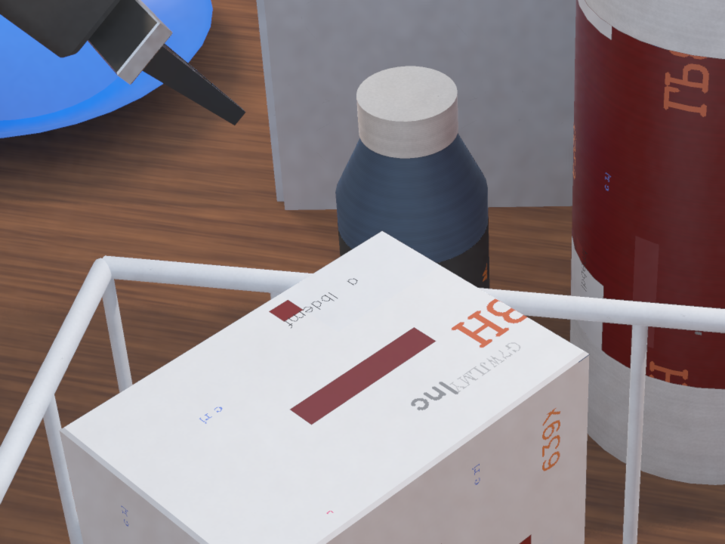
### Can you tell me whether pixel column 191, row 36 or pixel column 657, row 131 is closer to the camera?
pixel column 657, row 131

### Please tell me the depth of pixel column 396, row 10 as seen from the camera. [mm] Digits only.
653

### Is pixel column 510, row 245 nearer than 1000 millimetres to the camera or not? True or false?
True.

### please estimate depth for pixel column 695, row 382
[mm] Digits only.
559

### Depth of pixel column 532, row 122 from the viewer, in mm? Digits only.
679

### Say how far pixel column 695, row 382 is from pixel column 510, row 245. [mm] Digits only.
140

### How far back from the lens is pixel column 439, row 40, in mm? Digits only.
660

